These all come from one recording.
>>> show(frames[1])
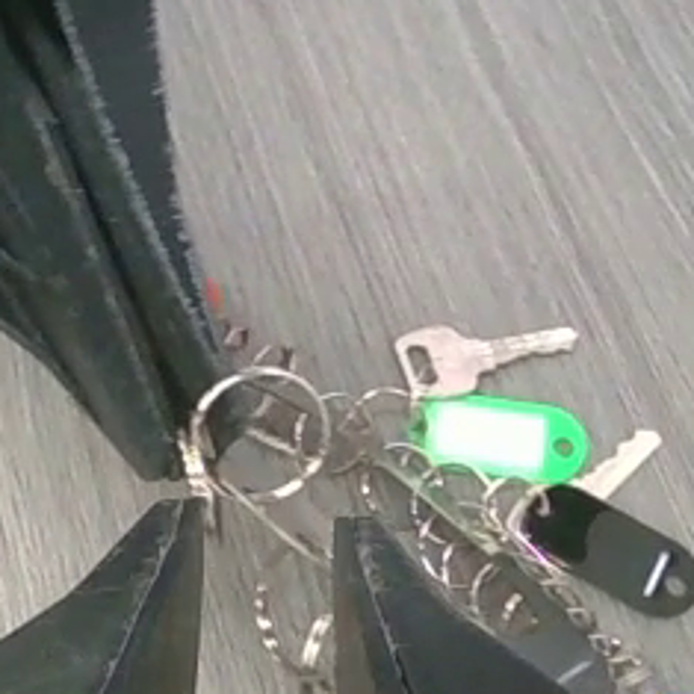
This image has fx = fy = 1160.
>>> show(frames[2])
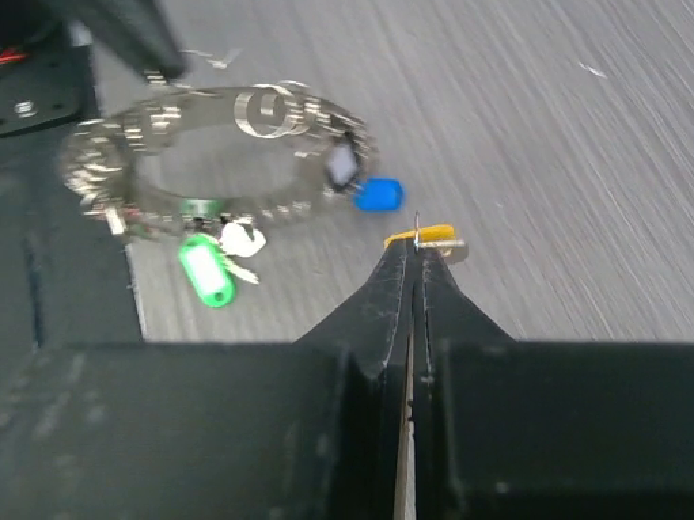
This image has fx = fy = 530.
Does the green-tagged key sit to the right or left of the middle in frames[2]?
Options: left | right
left
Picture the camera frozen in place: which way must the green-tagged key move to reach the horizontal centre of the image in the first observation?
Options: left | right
left
